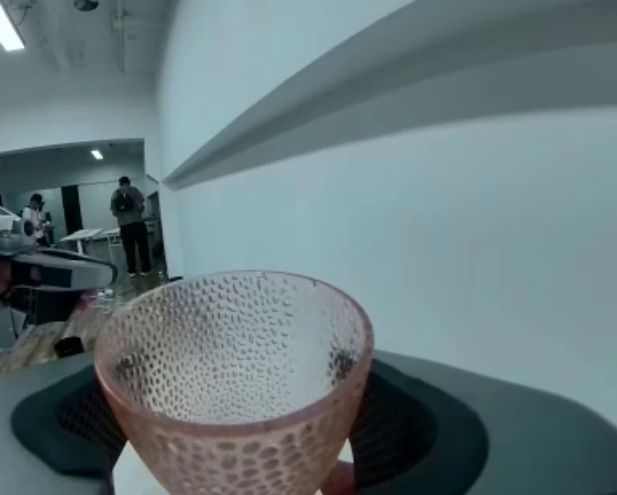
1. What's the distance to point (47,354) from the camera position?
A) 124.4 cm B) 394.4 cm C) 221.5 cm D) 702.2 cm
A) 124.4 cm
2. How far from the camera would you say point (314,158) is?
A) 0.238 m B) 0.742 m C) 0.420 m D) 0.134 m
B) 0.742 m
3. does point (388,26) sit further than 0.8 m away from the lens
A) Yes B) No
B) No
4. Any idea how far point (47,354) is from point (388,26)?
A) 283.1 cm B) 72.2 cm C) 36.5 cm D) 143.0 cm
A) 283.1 cm
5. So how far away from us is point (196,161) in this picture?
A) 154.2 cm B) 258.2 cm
A) 154.2 cm
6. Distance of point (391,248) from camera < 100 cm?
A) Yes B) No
A) Yes
